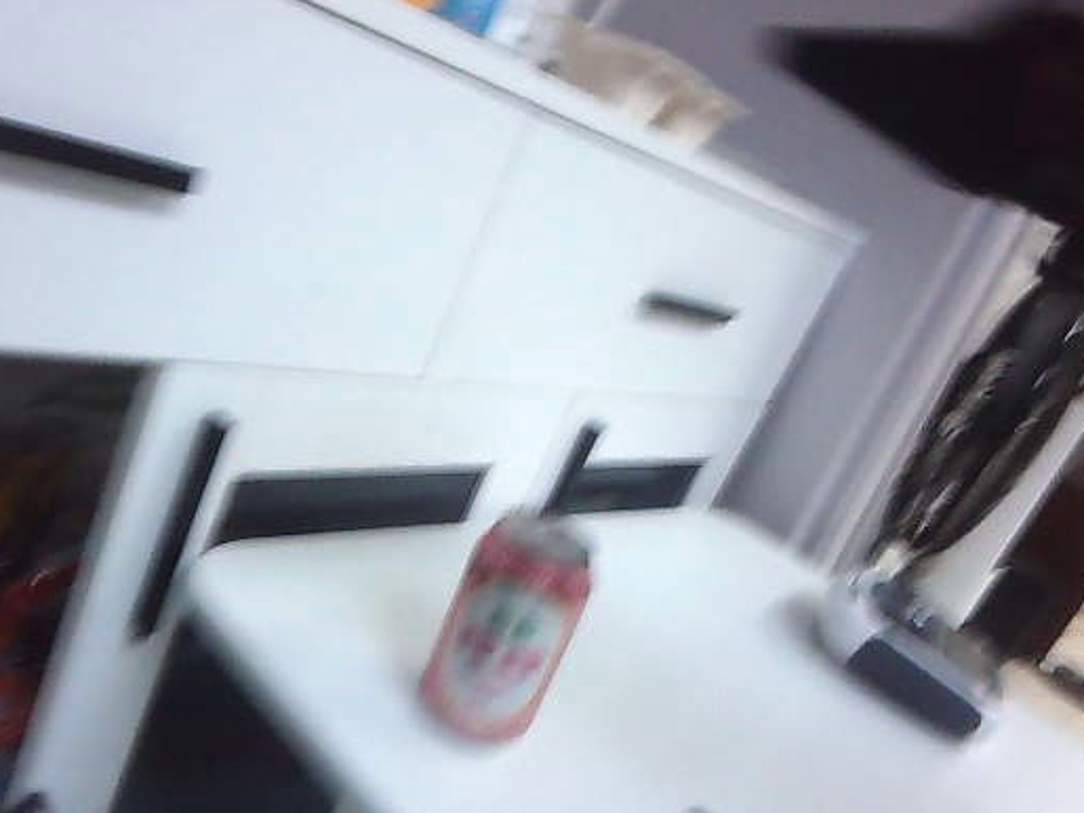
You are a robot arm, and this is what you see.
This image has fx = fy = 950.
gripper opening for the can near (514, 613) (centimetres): 6
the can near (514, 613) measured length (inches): 5
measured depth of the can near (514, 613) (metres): 0.47
